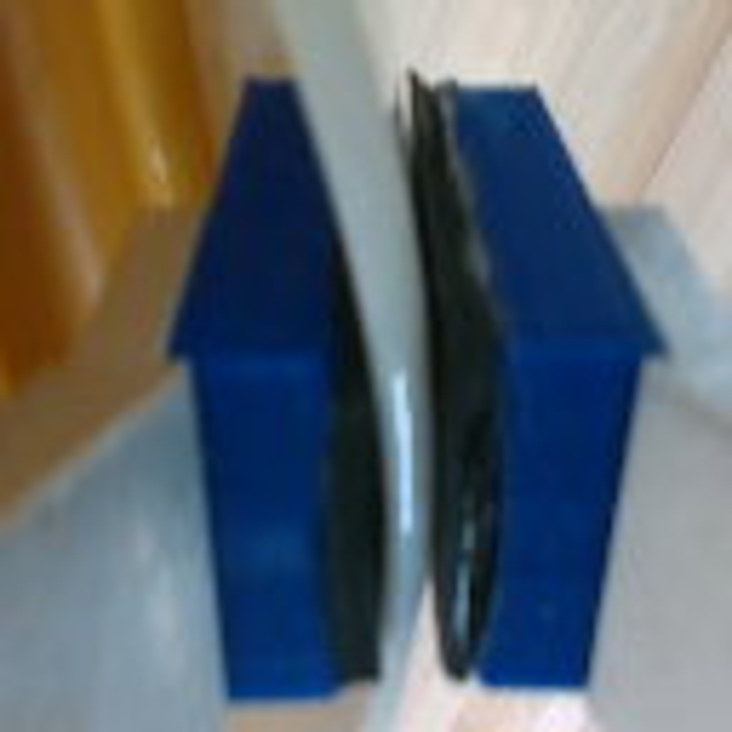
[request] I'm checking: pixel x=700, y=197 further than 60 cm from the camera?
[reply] no
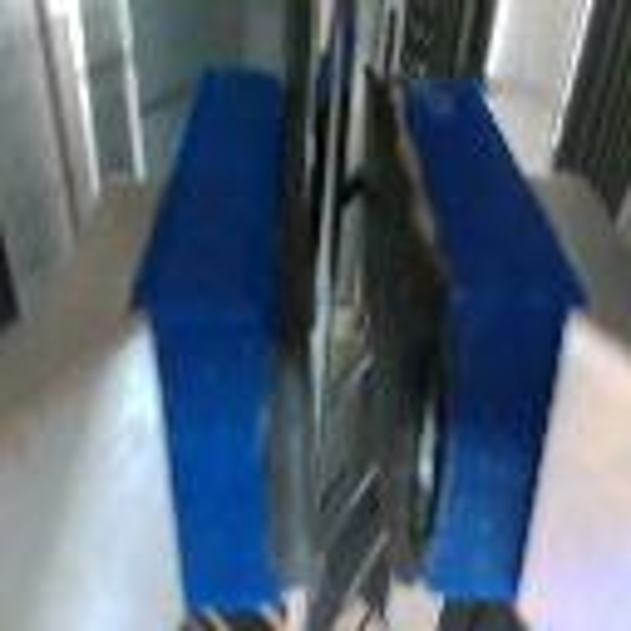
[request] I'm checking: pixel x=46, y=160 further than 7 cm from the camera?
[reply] yes
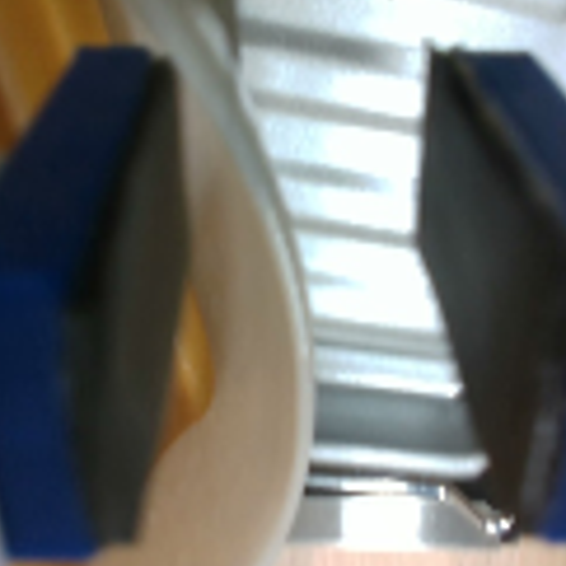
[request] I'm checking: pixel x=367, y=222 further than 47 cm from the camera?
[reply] no
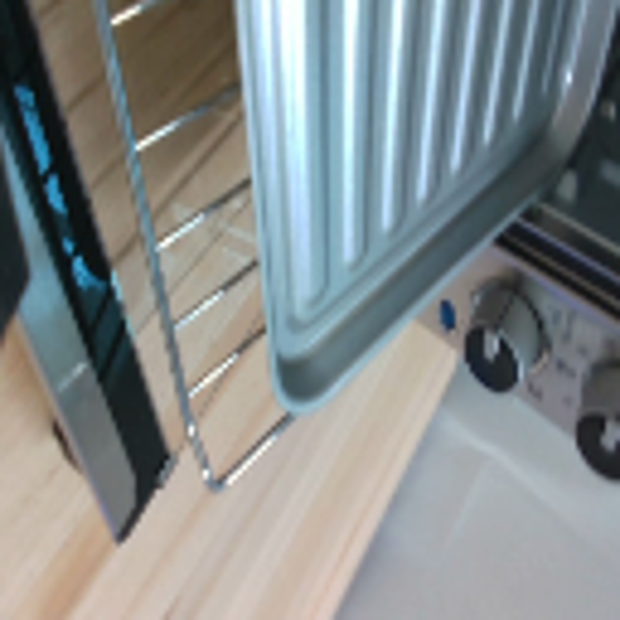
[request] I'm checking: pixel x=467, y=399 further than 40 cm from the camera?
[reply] yes
